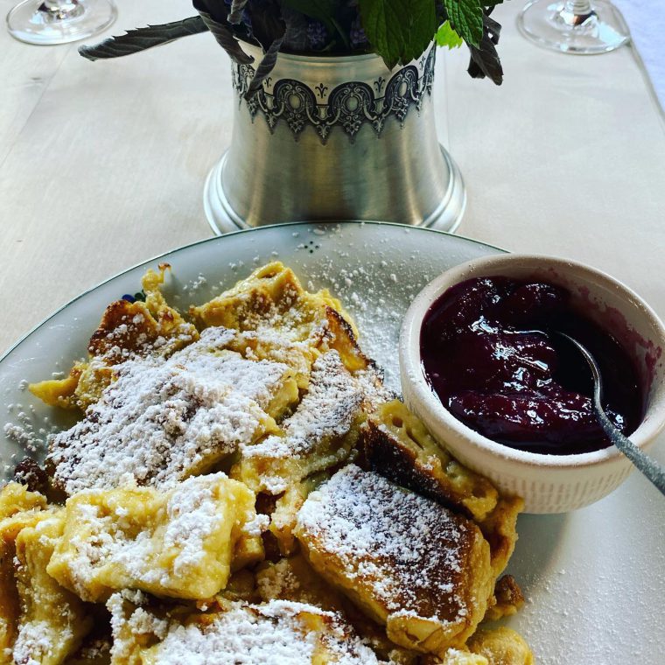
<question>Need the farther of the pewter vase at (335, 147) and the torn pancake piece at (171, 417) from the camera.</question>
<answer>the pewter vase</answer>
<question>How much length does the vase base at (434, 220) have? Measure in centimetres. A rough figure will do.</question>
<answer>about 12 cm</answer>
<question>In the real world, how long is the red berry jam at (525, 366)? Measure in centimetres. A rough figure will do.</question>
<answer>about 8 cm</answer>
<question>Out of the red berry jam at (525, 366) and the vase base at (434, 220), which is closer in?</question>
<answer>the red berry jam</answer>
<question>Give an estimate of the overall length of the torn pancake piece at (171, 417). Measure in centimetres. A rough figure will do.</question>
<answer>about 9 cm</answer>
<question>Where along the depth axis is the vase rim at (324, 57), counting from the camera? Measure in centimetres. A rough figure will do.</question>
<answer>about 42 cm</answer>
